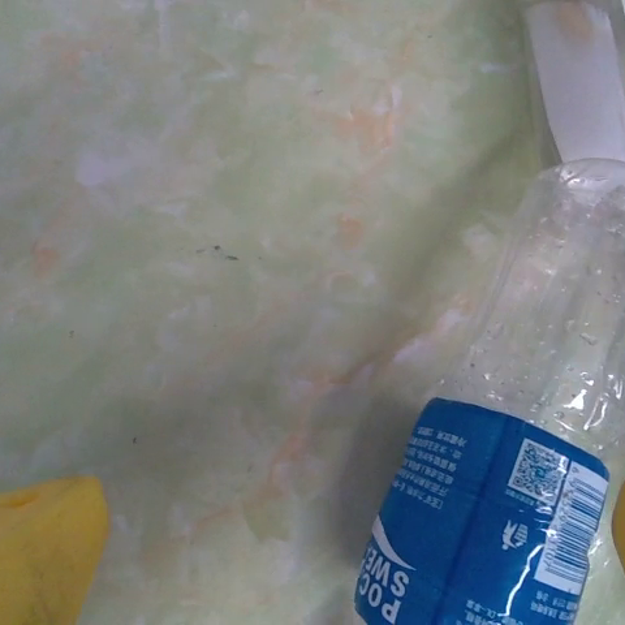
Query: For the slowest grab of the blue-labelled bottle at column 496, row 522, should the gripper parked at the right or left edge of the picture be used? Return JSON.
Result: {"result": "left"}
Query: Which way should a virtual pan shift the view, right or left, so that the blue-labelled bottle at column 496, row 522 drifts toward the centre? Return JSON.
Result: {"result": "right"}
